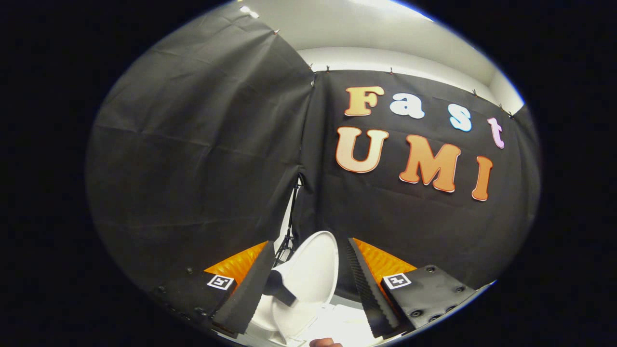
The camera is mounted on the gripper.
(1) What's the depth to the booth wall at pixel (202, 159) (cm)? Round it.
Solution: Roughly 59 cm
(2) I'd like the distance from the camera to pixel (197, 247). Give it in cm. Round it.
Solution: Roughly 61 cm
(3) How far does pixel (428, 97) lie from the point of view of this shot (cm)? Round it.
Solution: Roughly 70 cm
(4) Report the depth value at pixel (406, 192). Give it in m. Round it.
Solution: Roughly 0.80 m
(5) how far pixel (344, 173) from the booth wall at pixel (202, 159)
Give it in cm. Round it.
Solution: Roughly 86 cm
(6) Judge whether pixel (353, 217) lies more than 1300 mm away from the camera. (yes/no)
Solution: No
